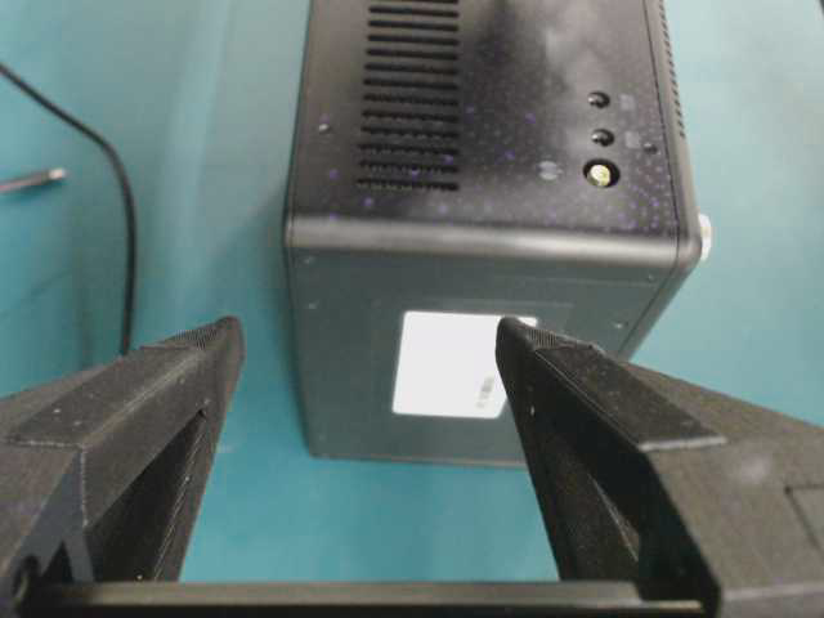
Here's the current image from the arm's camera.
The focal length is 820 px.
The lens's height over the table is 383 mm.
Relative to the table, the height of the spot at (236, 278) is 0 mm.
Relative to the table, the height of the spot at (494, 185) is 200 mm.
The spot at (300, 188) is 200 mm above the table.
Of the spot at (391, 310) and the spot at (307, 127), the spot at (307, 127) is higher.
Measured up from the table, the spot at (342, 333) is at 141 mm.
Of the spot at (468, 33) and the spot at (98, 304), the spot at (98, 304) is lower.
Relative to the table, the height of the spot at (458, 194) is 199 mm.
